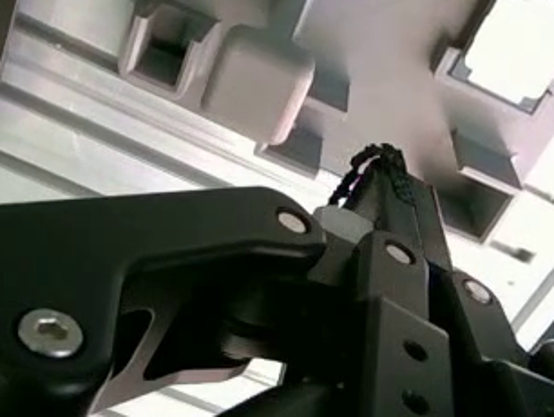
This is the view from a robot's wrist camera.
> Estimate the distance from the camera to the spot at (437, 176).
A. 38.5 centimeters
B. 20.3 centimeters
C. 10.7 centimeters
A
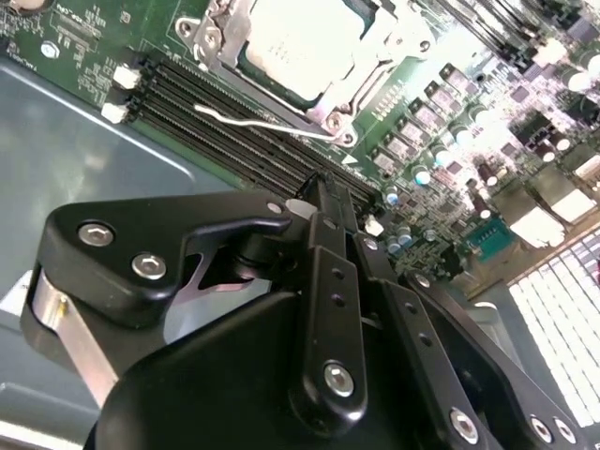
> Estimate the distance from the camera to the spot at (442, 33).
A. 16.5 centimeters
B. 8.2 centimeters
A
